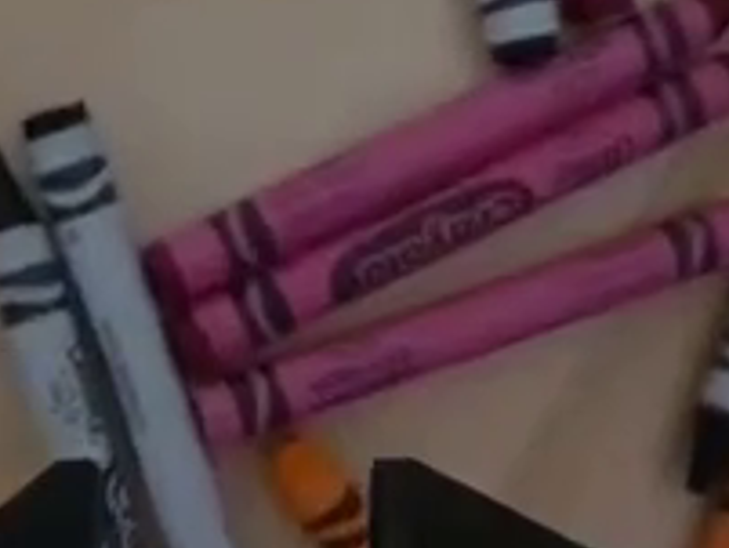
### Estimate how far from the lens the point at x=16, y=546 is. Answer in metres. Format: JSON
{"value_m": 0.080}

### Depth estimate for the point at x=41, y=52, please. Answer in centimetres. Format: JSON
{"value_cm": 14.3}

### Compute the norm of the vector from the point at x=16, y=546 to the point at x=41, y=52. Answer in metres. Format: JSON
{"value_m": 0.080}

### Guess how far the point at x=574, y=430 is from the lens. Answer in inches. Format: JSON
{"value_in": 6.4}

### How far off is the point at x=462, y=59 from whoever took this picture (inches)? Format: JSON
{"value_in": 6.3}

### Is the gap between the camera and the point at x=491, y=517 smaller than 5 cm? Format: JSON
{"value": false}

